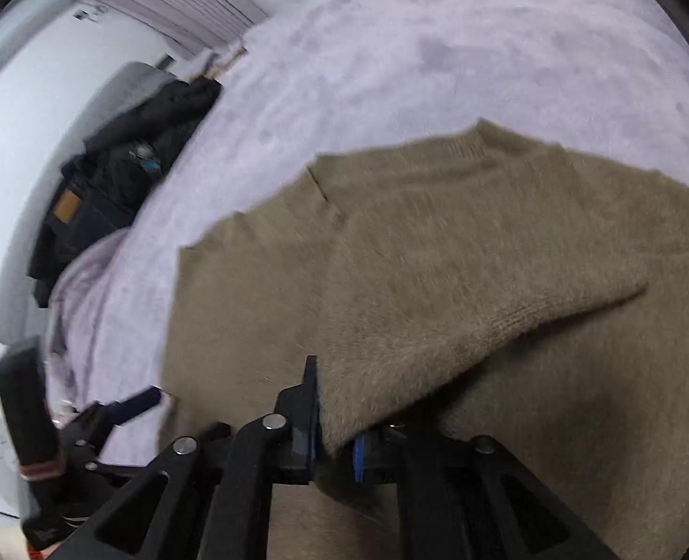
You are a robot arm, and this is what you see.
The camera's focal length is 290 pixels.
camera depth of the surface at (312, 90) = 28.3 centimeters
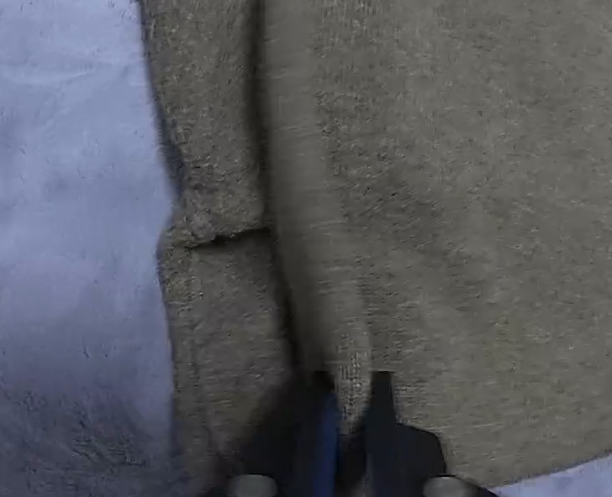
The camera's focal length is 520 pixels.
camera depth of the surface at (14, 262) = 12.3 centimeters
